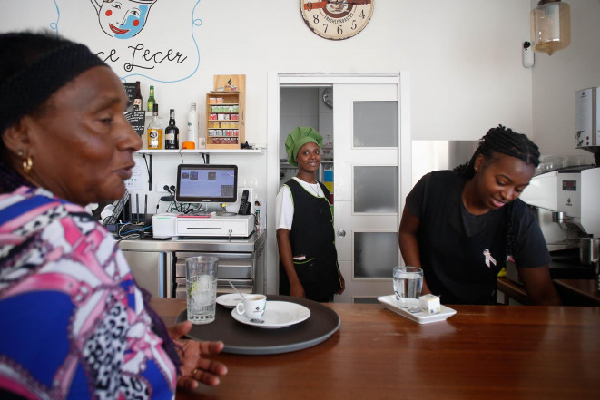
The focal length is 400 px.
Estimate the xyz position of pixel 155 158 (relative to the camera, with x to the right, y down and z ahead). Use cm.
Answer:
(-127, -37, 347)

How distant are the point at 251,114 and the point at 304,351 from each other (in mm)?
2669

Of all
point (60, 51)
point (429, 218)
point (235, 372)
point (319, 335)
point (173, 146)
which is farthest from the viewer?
point (173, 146)

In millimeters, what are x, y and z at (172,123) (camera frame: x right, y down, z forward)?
(-1068, -642, 3309)

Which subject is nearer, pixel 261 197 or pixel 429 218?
pixel 429 218

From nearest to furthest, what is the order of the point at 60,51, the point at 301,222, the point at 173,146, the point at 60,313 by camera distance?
the point at 60,313
the point at 60,51
the point at 301,222
the point at 173,146

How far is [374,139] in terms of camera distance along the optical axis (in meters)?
3.46

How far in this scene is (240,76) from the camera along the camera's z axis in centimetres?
337

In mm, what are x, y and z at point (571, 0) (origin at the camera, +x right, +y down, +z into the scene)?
(1904, -1405, 2850)

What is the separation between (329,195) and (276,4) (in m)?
1.73

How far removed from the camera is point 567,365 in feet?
3.14

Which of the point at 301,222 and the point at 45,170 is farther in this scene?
the point at 301,222

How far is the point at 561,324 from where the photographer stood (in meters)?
1.25

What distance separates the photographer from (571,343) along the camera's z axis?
1096 mm

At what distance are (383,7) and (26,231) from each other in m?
3.47

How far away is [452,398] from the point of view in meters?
0.81

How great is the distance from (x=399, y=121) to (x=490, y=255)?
191 centimetres

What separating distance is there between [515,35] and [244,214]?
8.86ft

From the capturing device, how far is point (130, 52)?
3.43 m

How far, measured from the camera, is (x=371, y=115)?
3455mm

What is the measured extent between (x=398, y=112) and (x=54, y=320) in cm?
326

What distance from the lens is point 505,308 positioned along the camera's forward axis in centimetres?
140

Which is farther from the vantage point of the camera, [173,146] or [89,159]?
[173,146]
